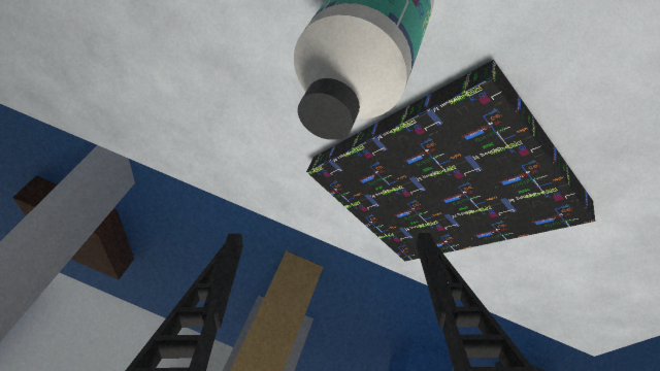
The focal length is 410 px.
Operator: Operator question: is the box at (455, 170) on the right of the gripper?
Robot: yes
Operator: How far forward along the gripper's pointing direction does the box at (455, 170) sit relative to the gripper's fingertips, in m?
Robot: 0.182 meters
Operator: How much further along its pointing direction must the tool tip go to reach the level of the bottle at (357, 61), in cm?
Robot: 7.9 centimeters
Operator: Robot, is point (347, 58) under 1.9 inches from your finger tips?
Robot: no
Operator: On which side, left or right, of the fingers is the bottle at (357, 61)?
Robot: right
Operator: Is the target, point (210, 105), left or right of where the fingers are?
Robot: left
